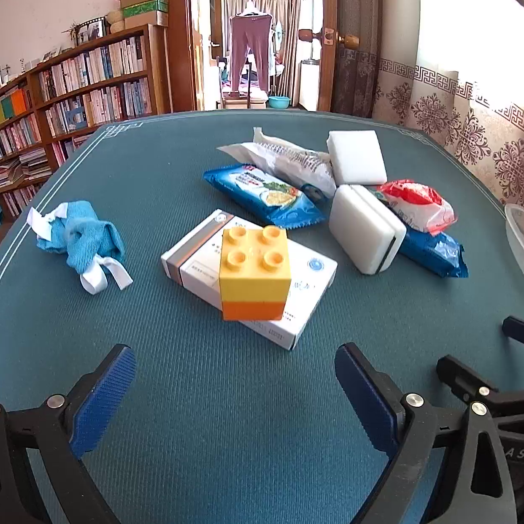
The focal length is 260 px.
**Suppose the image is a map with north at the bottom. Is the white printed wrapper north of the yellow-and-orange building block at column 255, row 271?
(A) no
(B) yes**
A

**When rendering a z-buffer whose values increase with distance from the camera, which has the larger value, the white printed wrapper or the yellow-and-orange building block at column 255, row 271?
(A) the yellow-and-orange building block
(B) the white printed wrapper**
B

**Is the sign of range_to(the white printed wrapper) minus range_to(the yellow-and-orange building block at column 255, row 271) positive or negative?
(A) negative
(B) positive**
B

